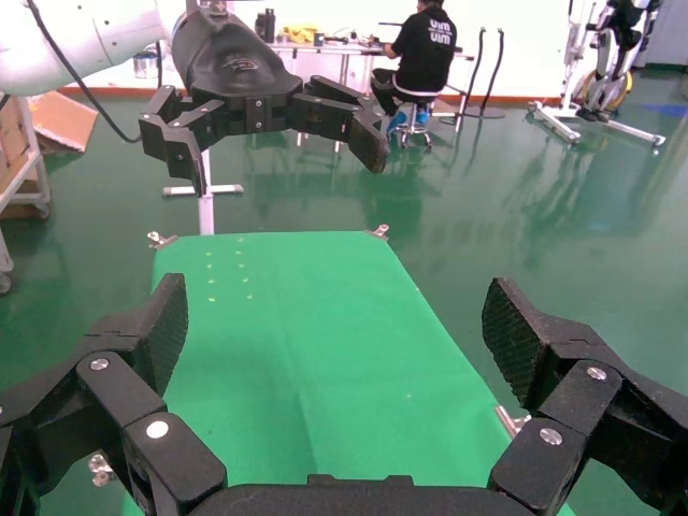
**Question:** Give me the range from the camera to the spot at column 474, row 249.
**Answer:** 2498 millimetres.

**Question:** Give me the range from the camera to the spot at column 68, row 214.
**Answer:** 2249 millimetres.

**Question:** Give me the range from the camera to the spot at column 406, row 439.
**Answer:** 724 millimetres.

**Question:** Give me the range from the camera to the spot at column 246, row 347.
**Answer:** 854 millimetres.

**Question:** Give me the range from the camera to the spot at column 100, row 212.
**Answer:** 2293 millimetres.

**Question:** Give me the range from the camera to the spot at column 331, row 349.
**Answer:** 875 millimetres.

